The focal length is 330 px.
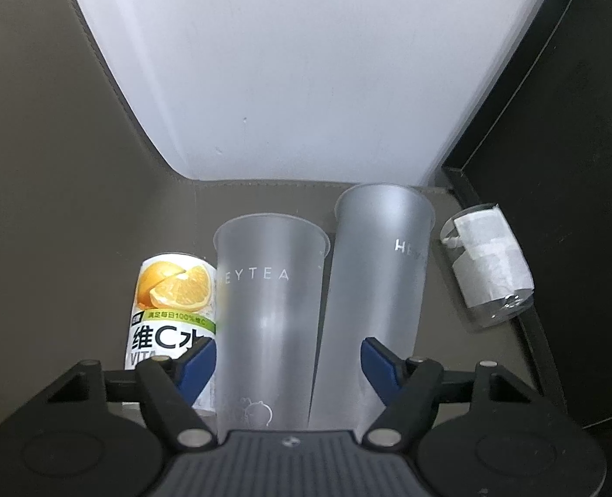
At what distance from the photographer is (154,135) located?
326 mm

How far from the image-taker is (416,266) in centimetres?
22.7

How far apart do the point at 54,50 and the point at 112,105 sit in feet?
0.27

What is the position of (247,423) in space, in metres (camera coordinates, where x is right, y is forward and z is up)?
(-0.034, 0.169, -0.102)

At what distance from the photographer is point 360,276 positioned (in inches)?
8.69

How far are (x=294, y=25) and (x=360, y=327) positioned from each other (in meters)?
0.26

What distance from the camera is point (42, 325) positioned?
0.446 feet

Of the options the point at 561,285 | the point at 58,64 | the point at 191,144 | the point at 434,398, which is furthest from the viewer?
the point at 191,144

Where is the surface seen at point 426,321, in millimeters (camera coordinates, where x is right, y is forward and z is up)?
(108, 272, -64)

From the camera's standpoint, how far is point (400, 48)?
26.5 centimetres

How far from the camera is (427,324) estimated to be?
0.27 m

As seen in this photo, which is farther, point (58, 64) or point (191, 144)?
point (191, 144)

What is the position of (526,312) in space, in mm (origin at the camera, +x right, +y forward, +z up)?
(231, 278, -62)

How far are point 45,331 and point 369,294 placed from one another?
0.21 m

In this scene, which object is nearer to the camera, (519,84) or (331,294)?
(331,294)

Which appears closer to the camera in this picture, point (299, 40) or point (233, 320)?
point (233, 320)

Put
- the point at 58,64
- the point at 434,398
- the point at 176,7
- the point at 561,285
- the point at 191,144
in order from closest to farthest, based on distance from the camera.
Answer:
the point at 434,398, the point at 58,64, the point at 176,7, the point at 561,285, the point at 191,144

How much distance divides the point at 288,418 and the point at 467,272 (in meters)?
0.20

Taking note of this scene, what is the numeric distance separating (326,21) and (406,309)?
0.26 metres

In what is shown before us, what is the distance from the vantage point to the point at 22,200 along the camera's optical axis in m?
0.13

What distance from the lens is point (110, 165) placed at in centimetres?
21.8

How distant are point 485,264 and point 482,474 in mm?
240

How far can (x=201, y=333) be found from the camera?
0.19 meters
